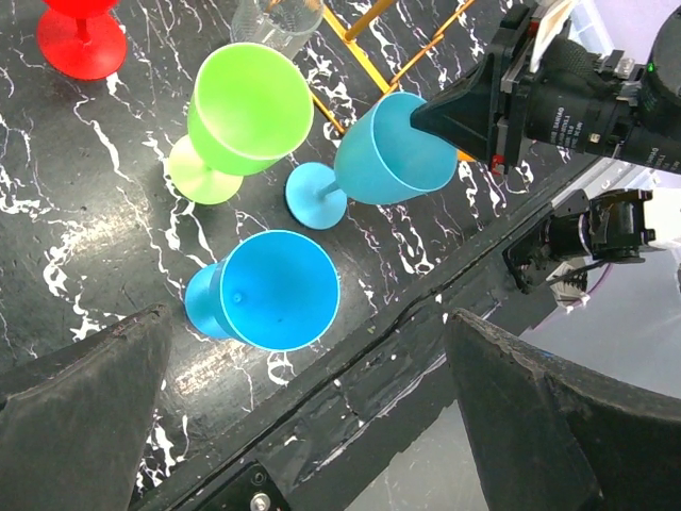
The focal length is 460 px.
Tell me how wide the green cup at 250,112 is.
76 mm.

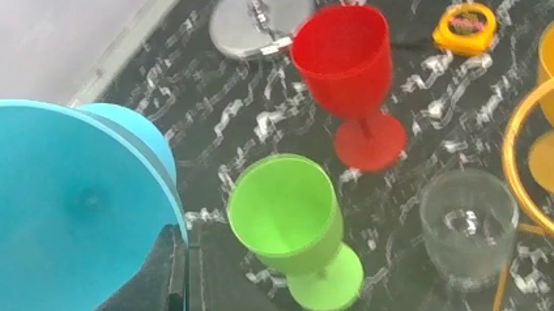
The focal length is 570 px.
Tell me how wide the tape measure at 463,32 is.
56 mm.

